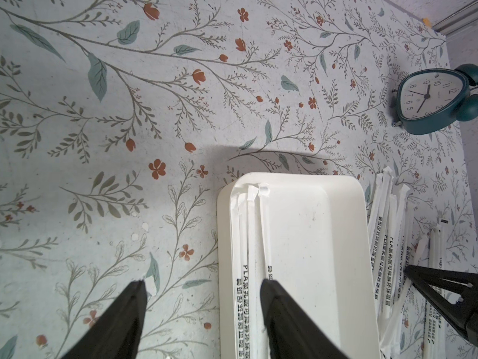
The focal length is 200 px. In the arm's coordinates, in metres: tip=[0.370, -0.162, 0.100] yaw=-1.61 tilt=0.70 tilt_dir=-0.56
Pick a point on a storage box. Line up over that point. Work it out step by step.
Storage box: at (317, 208)
Where the gripper would land: (170, 250)
Error right in the picture ≈ 0.183 m
Error up in the picture ≈ 0.033 m
Picture right, in the arm's axes = (cos(yaw), sin(yaw)) = (cos(-1.61), sin(-1.61)) = (-0.039, -0.999)
Picture up, in the arm's axes = (-sin(yaw), cos(yaw)) = (0.999, -0.039)
Move = error right × picture right + error up × picture up = 0.183 × (-0.039, -0.999) + 0.033 × (0.999, -0.039) = (0.026, -0.184) m
Goal = tip + move = (0.370, -0.162) + (0.026, -0.184) = (0.396, -0.346) m
Distance to move = √(0.026² + (-0.184)²) = 0.186 m
Lined up before the move (within 0.02 m)? 0.186 ≥ 0.02, so no
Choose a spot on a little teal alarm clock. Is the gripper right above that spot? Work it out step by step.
Little teal alarm clock: at (434, 99)
Where the gripper would land: (170, 250)
Error right in the picture ≈ 0.404 m
Error up in the picture ≈ 0.193 m
Picture right, in the arm's axes = (cos(yaw), sin(yaw)) = (cos(-1.61), sin(-1.61)) = (-0.039, -0.999)
Picture up, in the arm's axes = (-sin(yaw), cos(yaw)) = (0.999, -0.039)
Move = error right × picture right + error up × picture up = 0.404 × (-0.039, -0.999) + 0.193 × (0.999, -0.039) = (0.177, -0.411) m
Goal = tip + move = (0.370, -0.162) + (0.177, -0.411) = (0.547, -0.573) m
Distance to move = √(0.177² + (-0.411)²) = 0.447 m
Lined up (within 0.02 m)? 0.447 ≥ 0.02, so no
